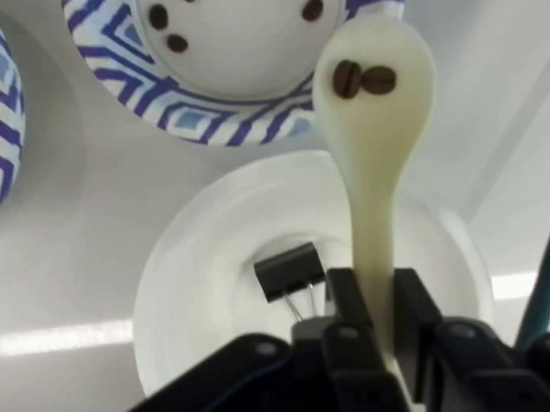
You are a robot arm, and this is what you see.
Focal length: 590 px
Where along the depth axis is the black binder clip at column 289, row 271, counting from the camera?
~28.9 cm
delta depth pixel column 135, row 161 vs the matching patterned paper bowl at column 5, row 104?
~4.2 cm
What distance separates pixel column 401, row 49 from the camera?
~17.1 cm
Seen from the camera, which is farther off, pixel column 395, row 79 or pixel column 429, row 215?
Pixel column 429, row 215
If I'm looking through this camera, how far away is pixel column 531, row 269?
~29.9 cm
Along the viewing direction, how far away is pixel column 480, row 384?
~10.1 cm
